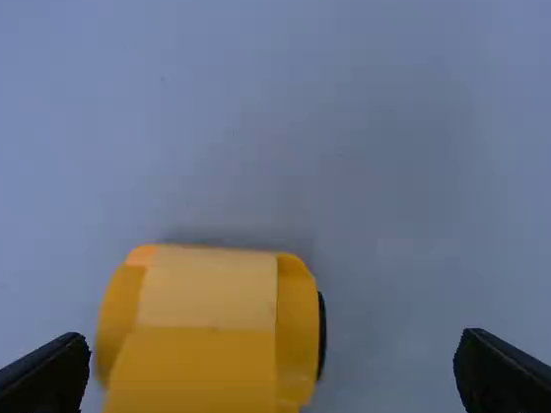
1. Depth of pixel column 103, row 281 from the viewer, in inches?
5.2 in
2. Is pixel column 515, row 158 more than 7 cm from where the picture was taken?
Yes
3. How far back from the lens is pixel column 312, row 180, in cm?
13.6 cm
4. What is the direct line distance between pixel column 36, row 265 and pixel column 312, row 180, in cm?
9.9 cm
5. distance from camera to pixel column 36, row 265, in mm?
130 mm
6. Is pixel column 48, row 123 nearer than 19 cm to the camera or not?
Yes
